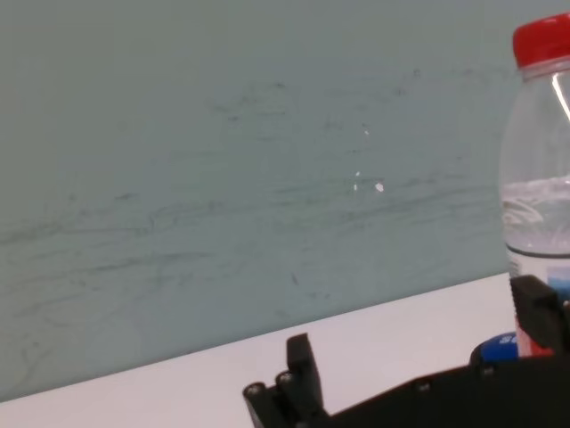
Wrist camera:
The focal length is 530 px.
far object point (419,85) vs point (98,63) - Point (419,85)
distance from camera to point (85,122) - 47 centimetres
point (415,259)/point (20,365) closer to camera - Point (20,365)
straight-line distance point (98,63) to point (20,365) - 28 centimetres
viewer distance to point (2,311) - 48 centimetres
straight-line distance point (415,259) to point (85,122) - 35 centimetres
